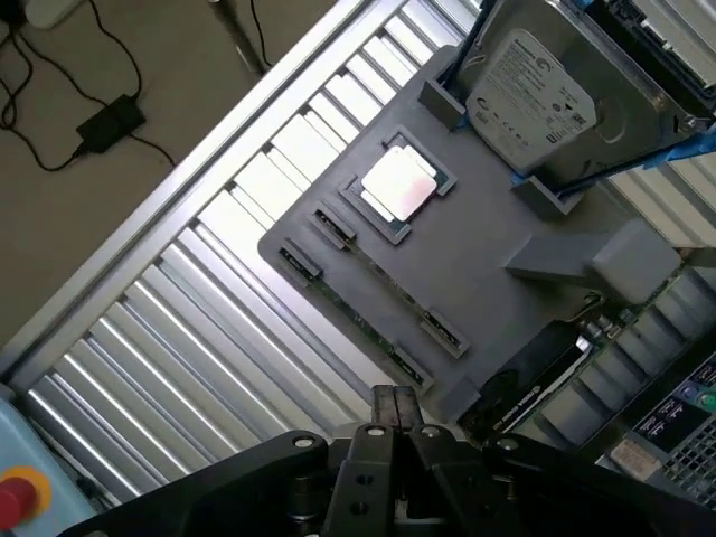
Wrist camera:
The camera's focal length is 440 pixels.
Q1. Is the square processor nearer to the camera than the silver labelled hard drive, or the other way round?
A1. the silver labelled hard drive

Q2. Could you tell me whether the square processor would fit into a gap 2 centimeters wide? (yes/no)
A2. no

